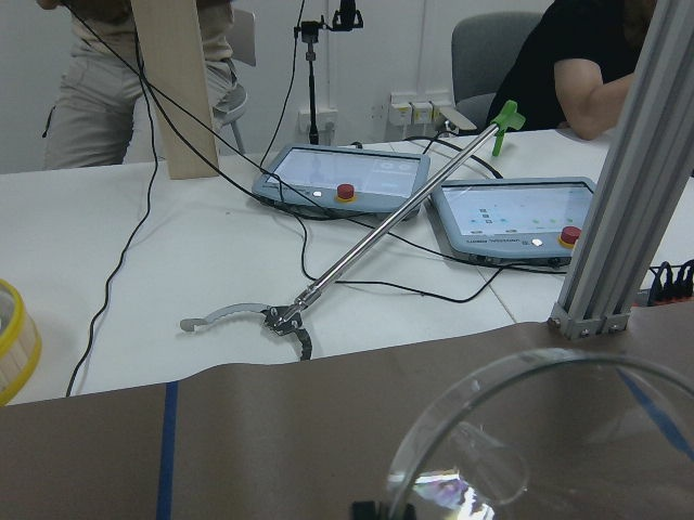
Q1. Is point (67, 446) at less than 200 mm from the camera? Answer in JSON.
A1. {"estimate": false}

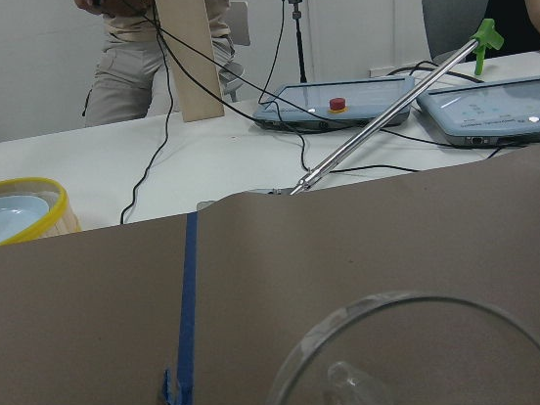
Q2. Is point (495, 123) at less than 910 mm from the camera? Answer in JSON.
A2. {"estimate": true}

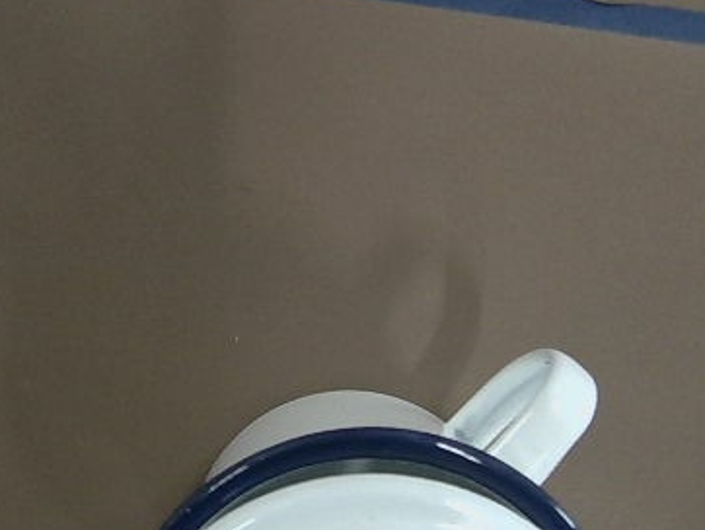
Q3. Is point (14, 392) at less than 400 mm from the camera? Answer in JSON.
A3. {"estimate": true}

